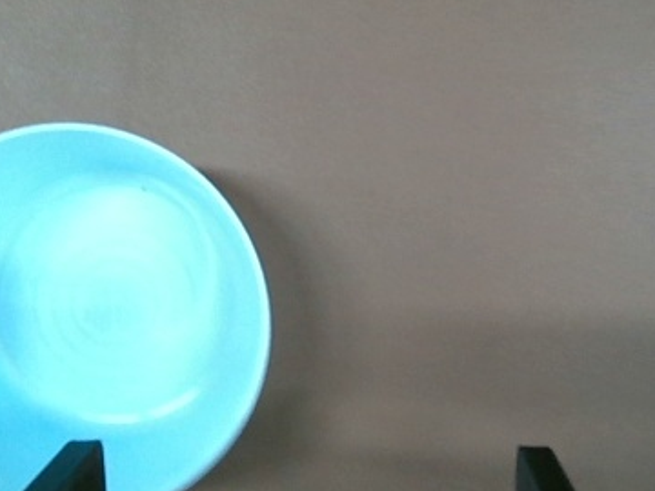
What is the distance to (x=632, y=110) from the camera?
9.75 inches

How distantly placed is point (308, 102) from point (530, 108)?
80 mm

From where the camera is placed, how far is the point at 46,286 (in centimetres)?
25.2

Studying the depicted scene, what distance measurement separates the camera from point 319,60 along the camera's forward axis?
0.821ft

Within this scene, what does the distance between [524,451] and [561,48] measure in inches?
6.35

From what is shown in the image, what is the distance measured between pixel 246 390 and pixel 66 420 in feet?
0.240

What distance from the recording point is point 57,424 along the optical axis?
0.252m

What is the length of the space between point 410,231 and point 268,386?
0.248ft

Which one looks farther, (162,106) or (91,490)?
(162,106)

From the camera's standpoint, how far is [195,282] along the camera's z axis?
24.9cm

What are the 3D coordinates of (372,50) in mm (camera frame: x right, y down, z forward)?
(16, -70, 249)

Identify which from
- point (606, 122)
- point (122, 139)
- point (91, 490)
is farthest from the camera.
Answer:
point (606, 122)

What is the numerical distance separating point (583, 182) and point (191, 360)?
0.153m

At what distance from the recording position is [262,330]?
22.3 centimetres

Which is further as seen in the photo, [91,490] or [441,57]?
[441,57]

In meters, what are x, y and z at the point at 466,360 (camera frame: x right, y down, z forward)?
(0.051, 0.042, 0.255)

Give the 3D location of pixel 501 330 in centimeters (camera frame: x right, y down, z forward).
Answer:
(6.3, 3.0, 25.4)

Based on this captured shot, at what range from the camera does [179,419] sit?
0.247m

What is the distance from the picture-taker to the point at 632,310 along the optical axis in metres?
0.252

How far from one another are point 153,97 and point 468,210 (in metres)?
0.120

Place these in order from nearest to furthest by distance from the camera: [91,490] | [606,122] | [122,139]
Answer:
[91,490] → [122,139] → [606,122]

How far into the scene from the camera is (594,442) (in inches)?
10.05

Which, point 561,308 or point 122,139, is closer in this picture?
point 122,139
